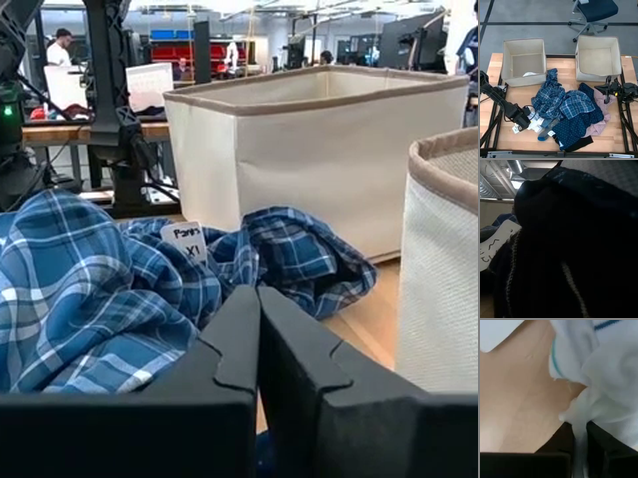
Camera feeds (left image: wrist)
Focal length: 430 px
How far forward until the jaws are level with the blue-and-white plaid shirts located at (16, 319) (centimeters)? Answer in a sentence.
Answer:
The gripper's remaining advance to be level with the blue-and-white plaid shirts located at (16, 319) is 7.3 centimetres.
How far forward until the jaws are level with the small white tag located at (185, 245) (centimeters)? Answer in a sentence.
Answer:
The gripper's remaining advance to be level with the small white tag located at (185, 245) is 22.5 centimetres.
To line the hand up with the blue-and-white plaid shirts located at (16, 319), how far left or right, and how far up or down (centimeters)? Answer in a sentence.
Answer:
Relative to where the gripper currently aims, the blue-and-white plaid shirts located at (16, 319) lie 10.1 centimetres left and 4.6 centimetres down.
